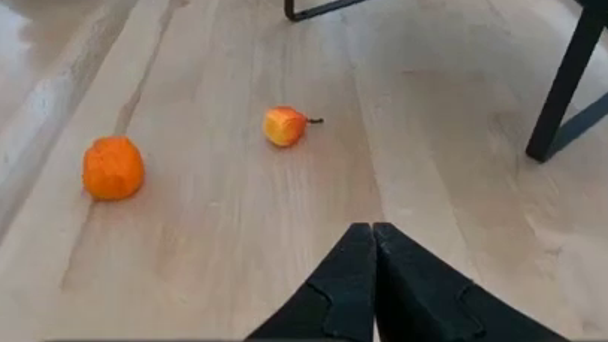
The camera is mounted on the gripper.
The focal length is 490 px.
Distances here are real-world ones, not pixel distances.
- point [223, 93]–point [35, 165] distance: 15.5cm
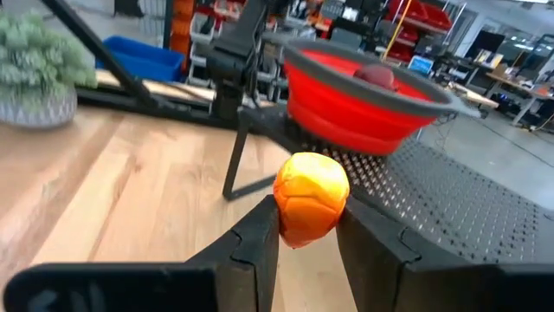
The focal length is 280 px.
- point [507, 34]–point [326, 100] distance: 605.3cm
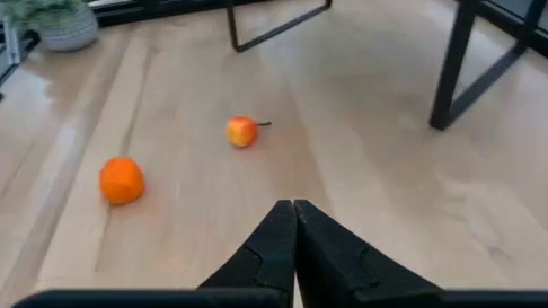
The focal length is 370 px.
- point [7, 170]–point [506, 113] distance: 51.6cm
